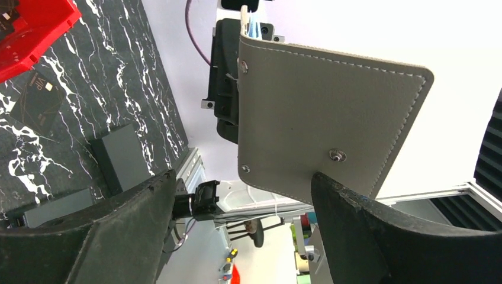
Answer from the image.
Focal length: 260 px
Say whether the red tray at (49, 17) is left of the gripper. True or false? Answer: true
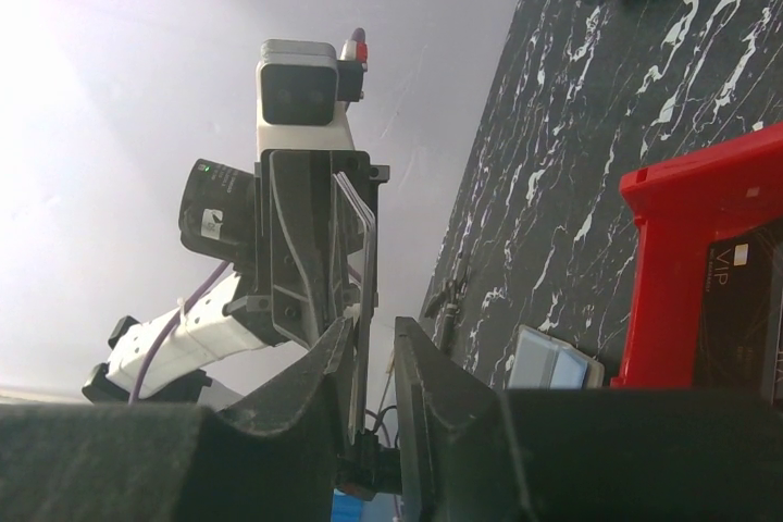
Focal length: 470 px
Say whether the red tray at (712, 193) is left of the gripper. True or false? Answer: false
